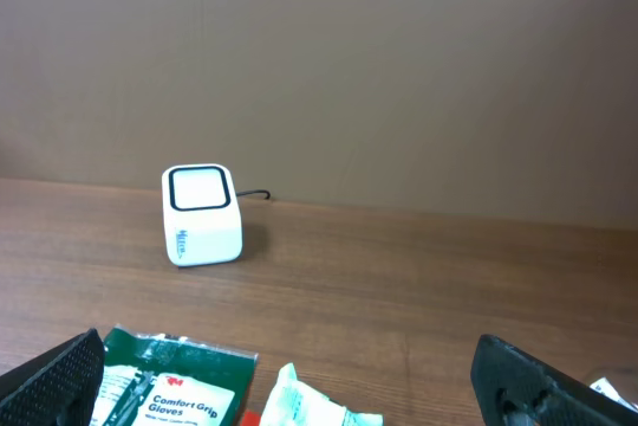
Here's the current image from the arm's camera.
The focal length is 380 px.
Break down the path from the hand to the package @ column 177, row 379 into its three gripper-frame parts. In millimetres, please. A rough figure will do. 87 to the left, then 170 down, then 144 forward
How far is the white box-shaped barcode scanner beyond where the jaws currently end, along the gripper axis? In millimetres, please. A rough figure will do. 342
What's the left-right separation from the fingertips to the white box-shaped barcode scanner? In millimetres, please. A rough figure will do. 105 to the left
